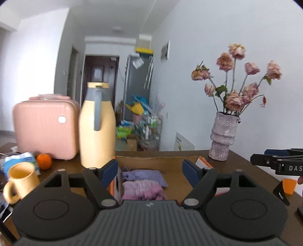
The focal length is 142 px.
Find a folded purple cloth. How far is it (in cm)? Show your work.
Pixel: (144, 174)
Opposite edges: (122, 172), (165, 180)
Size in pixels = sqrt((165 - 122)**2 + (180 - 172)**2) = 44 px
Real size ~ 14.0 cm
Distance from the camera = focal length * real size / size in pixels = 142 * 14.0 / 44 = 45.2 cm
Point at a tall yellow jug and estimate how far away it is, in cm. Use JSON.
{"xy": [96, 126], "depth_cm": 41.5}
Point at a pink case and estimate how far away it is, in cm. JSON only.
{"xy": [45, 128], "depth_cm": 41.6}
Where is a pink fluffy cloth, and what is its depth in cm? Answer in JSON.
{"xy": [143, 190], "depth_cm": 34.8}
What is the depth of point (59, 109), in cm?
41.8
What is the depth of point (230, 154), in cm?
73.1
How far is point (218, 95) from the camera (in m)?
0.543
